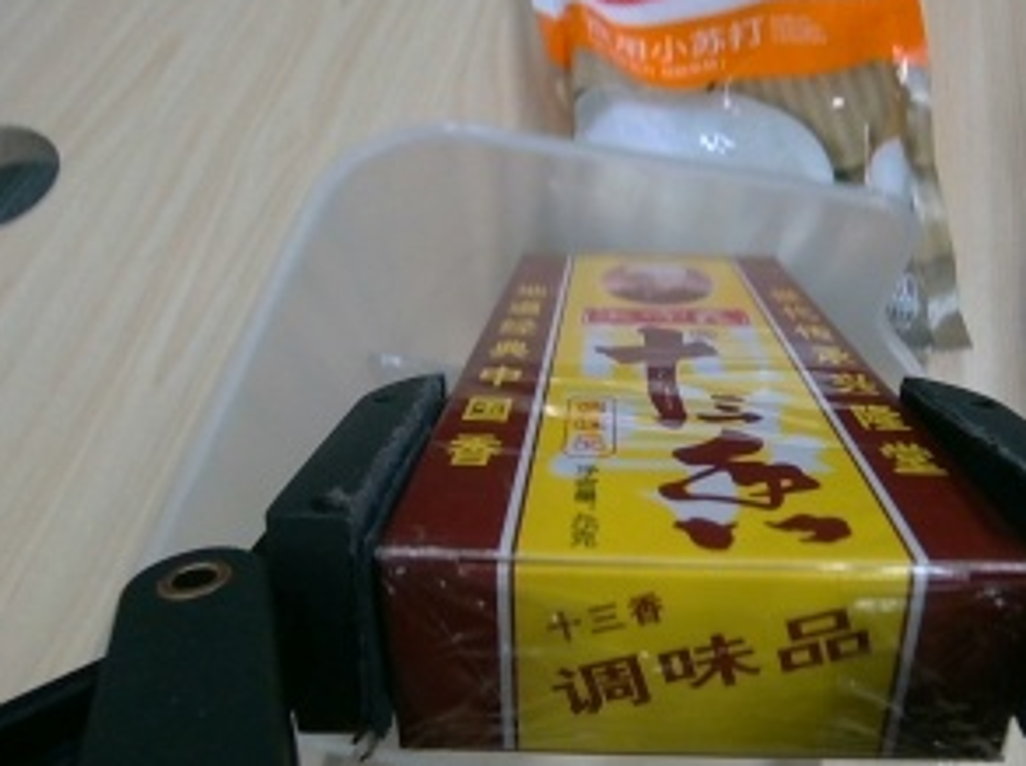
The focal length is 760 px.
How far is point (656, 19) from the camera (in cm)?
29.8
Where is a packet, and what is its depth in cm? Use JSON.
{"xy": [744, 64], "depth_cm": 28.1}
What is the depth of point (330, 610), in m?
0.07
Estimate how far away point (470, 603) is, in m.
0.07
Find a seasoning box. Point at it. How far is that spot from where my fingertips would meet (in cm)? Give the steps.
Where the fingertips would meet: at (670, 431), depth ≈ 11.4 cm
Seasoning box: at (705, 568), depth ≈ 6.8 cm
Forward = object depth - fingertip depth = 6.8 - 11.4 = -4.6 cm
Right of the fingertips ≈ -0.1 cm
Down from the fingertips ≈ 0.9 cm
Total distance = sqrt(forward^2 + right^2 + down^2) = sqrt((-4.6)^2 + (-0.1)^2 + 0.9^2) = 4.7 cm
